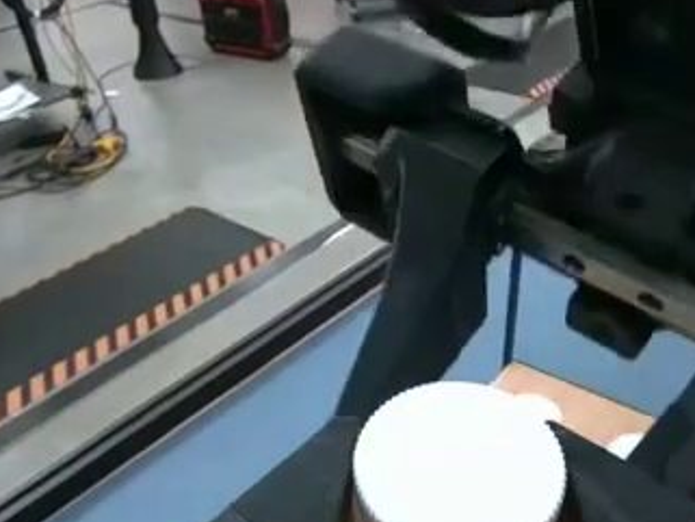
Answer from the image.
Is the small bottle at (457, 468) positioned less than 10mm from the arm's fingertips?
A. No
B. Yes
A

